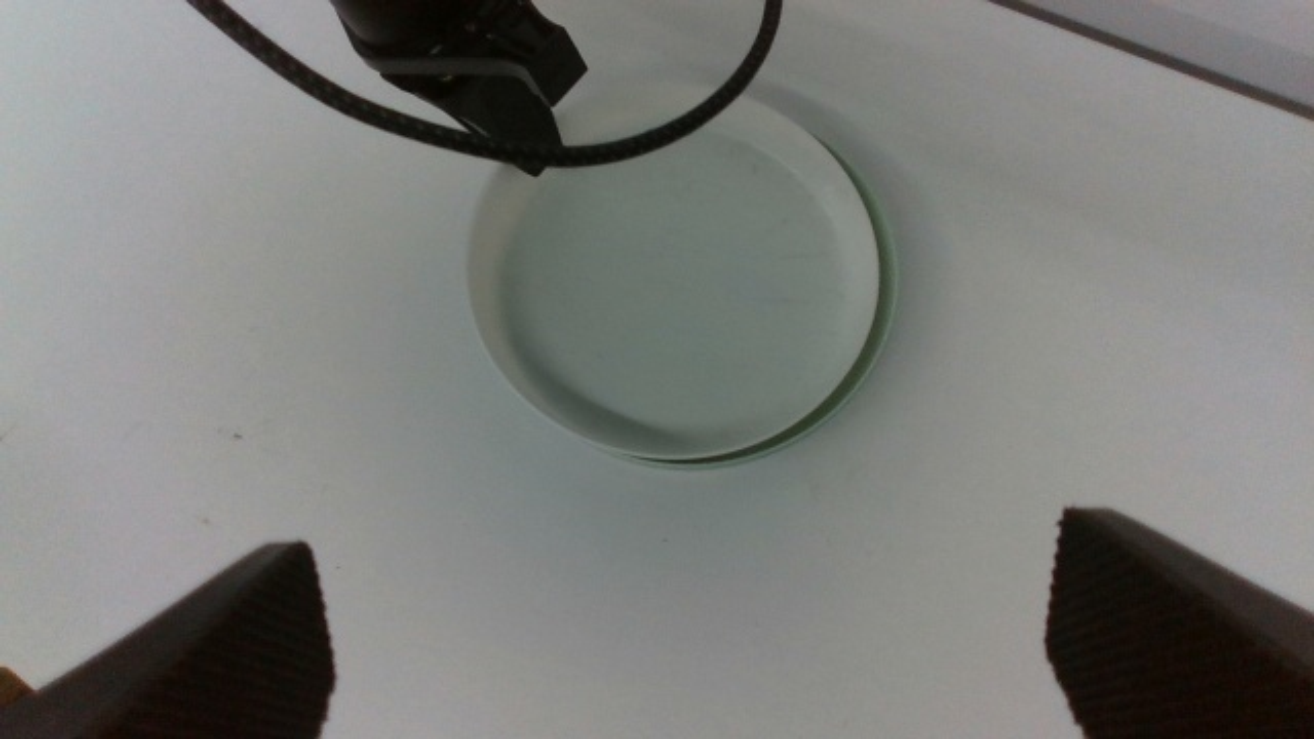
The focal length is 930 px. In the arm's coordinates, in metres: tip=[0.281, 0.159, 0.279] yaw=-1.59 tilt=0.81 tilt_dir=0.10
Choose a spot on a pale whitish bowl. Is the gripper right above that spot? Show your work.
Pale whitish bowl: pixel (690, 278)
Going straight down, the gripper lands: below the picture
Gap right in the picture ≈ -0.022 m
Gap up in the picture ≈ 0.213 m
Picture right, in the arm's axes = (cos(yaw), sin(yaw)) = (cos(-1.59), sin(-1.59)) = (-0.019, -1.000)
Picture up, in the arm's axes = (-sin(yaw), cos(yaw)) = (1.000, -0.019)
Move = gap right * picture right + gap up * picture up = -0.022 * (-0.019, -1.000) + 0.213 * (1.000, -0.019) = (0.213, 0.018) m
New position = tip + move = (0.281, 0.159) + (0.213, 0.018) = (0.494, 0.177) m
Length of the move = sqrt(0.213^2 + 0.018^2) = 0.214 m
Lined up (within 0.02 m)? 0.214 >= 0.02, so no
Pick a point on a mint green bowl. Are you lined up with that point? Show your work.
Mint green bowl: pixel (877, 337)
Going straight down, the gripper lands: below the picture
Gap right in the picture ≈ 0.062 m
Gap up in the picture ≈ 0.175 m
Picture right, in the arm's axes = (cos(yaw), sin(yaw)) = (cos(-1.59), sin(-1.59)) = (-0.019, -1.000)
Picture up, in the arm's axes = (-sin(yaw), cos(yaw)) = (1.000, -0.019)
Move = gap right * picture right + gap up * picture up = 0.062 * (-0.019, -1.000) + 0.175 * (1.000, -0.019) = (0.174, -0.065) m
New position = tip + move = (0.281, 0.159) + (0.174, -0.065) = (0.455, 0.094) m
Length of the move = sqrt(0.174^2 + (-0.065)^2) = 0.186 m
Lined up (within 0.02 m)? 0.186 >= 0.02, so no
